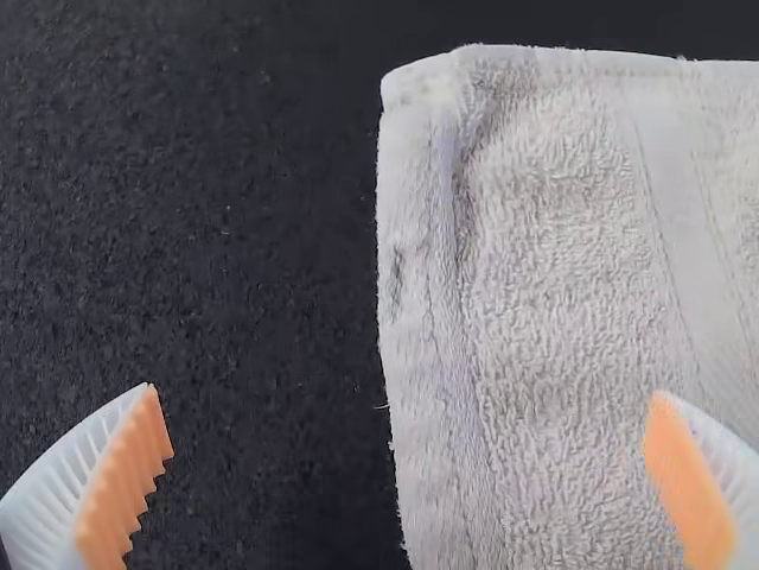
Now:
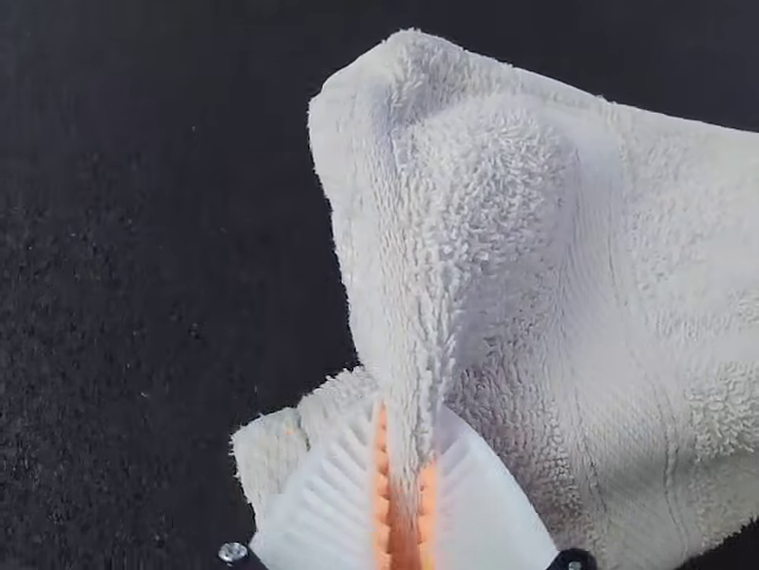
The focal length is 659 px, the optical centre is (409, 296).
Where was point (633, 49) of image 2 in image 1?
out of view
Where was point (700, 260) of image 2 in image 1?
out of view
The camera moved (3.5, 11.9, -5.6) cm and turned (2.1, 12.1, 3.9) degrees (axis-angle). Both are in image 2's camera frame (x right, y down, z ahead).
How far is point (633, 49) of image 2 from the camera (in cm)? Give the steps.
In image 1: out of view, so can't triangulate
Depth by eye ~ 20.3 cm
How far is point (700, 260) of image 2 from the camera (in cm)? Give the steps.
In image 1: out of view, so can't triangulate
Depth by eye ~ 14.5 cm
